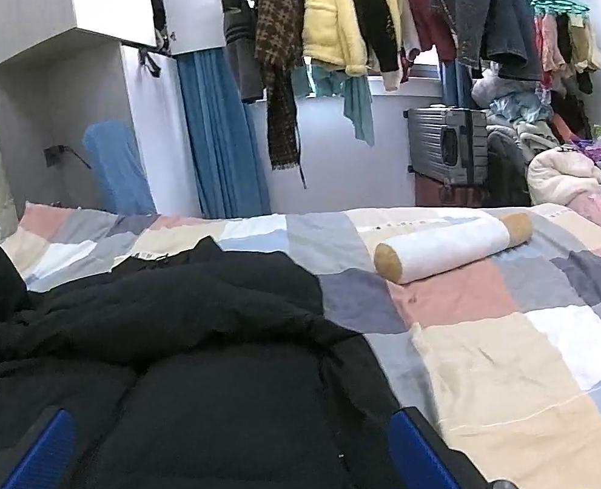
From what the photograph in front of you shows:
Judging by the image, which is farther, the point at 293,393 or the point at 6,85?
the point at 6,85

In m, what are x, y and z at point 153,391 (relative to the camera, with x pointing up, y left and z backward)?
(-0.140, 0.139, -0.319)

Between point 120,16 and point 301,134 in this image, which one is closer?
point 120,16

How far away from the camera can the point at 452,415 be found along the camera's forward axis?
0.322 m

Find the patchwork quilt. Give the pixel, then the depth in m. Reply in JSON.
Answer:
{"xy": [538, 363], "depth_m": 0.393}

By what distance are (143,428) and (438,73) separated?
8.027ft

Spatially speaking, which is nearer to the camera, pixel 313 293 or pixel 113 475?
pixel 113 475

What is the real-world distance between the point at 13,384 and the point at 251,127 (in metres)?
2.080

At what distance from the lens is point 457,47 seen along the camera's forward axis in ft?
4.434

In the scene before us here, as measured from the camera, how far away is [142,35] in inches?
58.38

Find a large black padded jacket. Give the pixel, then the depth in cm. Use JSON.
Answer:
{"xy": [223, 448], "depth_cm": 25.4}

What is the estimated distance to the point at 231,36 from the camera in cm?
154.9

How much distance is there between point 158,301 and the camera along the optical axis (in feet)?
1.286

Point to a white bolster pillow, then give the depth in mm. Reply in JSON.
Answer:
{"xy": [453, 245], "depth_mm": 628}

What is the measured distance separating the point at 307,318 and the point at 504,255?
49.8cm

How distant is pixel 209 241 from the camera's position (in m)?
0.710

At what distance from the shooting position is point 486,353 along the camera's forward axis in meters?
0.424

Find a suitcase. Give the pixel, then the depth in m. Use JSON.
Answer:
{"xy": [447, 145], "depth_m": 1.769}

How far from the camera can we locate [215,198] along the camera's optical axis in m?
2.294

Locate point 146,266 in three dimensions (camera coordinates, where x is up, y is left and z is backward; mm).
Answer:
(-37, 294, -673)

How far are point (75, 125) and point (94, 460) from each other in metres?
1.631
